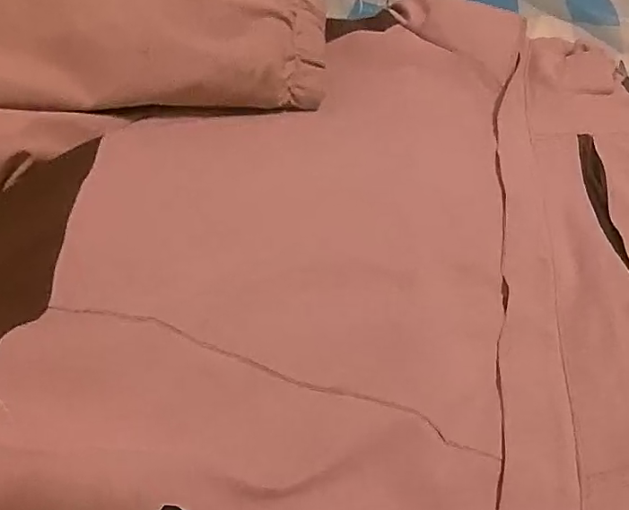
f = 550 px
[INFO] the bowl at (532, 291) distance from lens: Not visible
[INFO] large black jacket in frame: No
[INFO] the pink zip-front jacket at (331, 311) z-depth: 20.7 centimeters
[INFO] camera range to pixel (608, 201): 27.8 centimeters
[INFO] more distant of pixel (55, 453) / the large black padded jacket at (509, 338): Not in this picture
